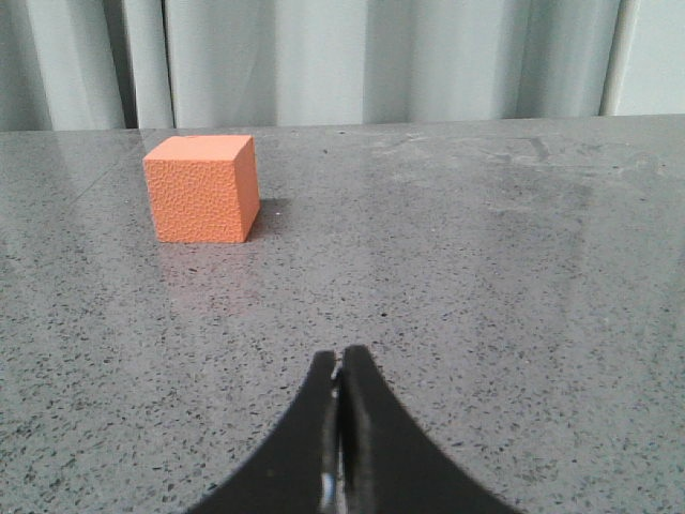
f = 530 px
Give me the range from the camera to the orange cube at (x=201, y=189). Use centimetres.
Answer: around 34.5 centimetres
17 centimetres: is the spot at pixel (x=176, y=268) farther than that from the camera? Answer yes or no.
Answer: yes
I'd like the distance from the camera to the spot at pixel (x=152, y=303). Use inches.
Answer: around 11.6 inches
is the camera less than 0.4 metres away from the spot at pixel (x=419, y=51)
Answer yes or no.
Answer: no
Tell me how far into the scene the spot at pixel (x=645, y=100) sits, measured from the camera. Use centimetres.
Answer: around 64.5 centimetres
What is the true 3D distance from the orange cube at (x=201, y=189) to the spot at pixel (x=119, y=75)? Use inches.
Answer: around 14.8 inches
